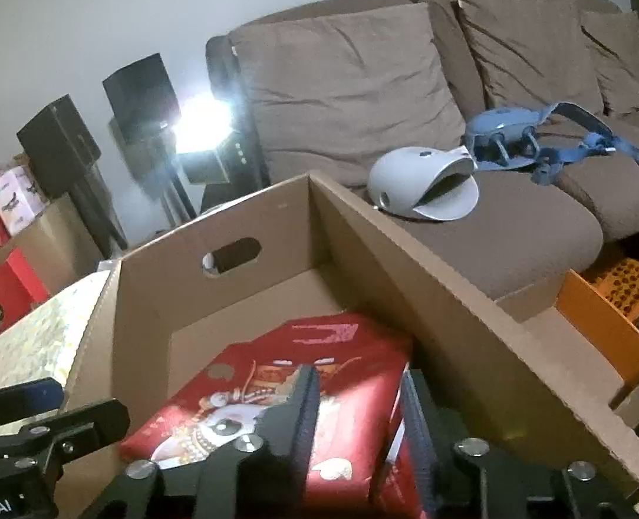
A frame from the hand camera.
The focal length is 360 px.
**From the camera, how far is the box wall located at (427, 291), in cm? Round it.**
18 cm

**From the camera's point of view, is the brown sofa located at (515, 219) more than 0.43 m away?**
yep

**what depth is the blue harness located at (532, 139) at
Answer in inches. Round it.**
28 in

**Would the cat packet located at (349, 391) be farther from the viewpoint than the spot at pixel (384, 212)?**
nope

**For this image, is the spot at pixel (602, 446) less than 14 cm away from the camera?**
yep

